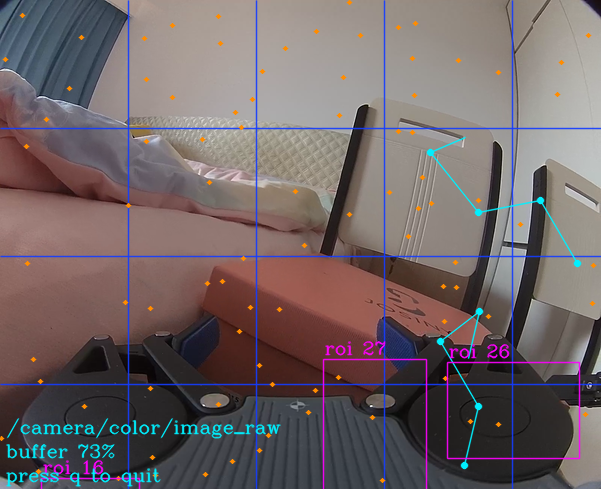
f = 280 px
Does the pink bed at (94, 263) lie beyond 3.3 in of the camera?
yes
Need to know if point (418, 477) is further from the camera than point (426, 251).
no
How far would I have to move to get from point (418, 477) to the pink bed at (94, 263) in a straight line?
The distance is about 6.5 in.
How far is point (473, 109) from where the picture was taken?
Somewhere near 45.9 in.
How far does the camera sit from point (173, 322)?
6.4 in from the camera.
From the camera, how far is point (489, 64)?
Point (489, 64) sits about 43.0 in away.
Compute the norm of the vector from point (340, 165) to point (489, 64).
About 47.2 in.
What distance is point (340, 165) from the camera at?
The depth is 50.7 in.
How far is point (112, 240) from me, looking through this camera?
It's about 6.4 in away.
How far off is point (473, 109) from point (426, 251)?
My estimate is 49.3 in.
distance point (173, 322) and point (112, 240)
roughly 2.8 in
